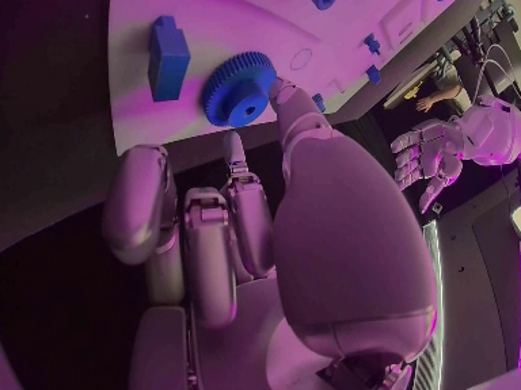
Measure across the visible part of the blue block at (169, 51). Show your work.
True size ≈ 3.0 cm
Edges: (169, 16), (169, 100)
Size in the image = 100 − 16 = 84 px
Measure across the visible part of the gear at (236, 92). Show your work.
True size ≈ 5.5 cm
Edges: (209, 120), (269, 60)
Size in the image = √((269 − 209)² + (120 − 60)²) = 85 px
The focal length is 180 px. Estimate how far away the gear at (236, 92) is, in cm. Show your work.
Distance from the camera = focal length × true size ÷ size in the image = 180 × 5.5 ÷ 85 = 11.6 cm
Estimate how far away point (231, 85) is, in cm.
11.1
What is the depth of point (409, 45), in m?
0.277
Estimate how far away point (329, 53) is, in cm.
16.8
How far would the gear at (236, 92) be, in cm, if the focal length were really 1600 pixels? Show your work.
Distance from the camera = focal length × true size ÷ size in the image = 1600 × 5.5 ÷ 85 = 103.5 cm
